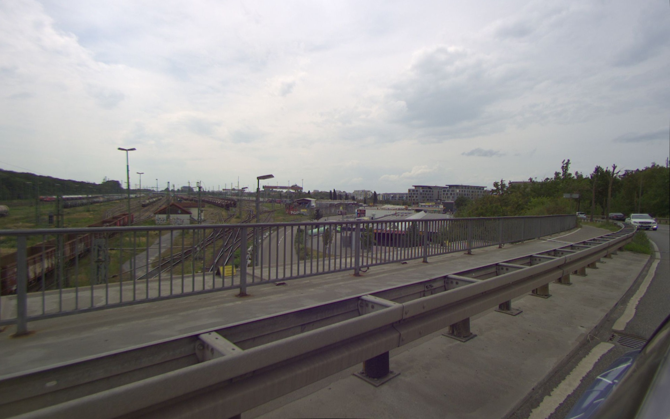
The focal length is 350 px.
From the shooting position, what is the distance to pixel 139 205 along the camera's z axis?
58.9 m

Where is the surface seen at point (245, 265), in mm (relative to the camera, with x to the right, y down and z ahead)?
(-10992, 7482, 44774)

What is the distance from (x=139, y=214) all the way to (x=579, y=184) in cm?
6842

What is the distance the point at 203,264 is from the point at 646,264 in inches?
1800

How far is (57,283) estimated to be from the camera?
30.7 metres

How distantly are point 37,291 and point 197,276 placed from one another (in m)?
14.6

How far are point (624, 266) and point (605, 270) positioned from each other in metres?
1.39

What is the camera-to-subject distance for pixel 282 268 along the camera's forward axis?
1789 inches

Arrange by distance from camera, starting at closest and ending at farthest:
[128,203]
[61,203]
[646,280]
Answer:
[646,280] < [128,203] < [61,203]

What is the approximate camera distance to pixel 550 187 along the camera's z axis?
6185cm

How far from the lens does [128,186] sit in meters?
24.5

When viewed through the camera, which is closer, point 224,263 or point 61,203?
point 61,203

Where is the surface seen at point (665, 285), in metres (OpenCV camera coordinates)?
(6.50, 1.49, 6.71)

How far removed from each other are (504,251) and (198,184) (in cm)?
4757

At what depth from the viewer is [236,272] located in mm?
42941

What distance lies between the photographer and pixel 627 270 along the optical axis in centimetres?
797

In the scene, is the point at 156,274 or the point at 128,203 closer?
the point at 128,203

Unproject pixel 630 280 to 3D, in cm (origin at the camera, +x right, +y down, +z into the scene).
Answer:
(596, 143, 688)

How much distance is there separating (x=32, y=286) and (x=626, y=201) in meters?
105

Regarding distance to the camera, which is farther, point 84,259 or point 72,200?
point 72,200

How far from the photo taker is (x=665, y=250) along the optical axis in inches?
523

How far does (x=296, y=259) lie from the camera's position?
2057 inches

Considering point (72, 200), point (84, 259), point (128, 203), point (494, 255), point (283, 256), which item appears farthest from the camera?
point (283, 256)
